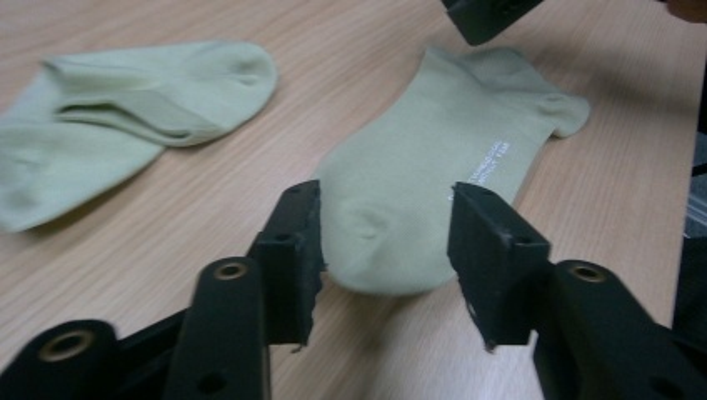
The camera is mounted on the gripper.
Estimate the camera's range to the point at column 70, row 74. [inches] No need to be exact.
about 6 inches

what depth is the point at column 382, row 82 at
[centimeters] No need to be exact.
about 21 centimeters

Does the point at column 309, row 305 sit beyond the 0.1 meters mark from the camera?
no

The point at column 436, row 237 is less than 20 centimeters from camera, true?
yes

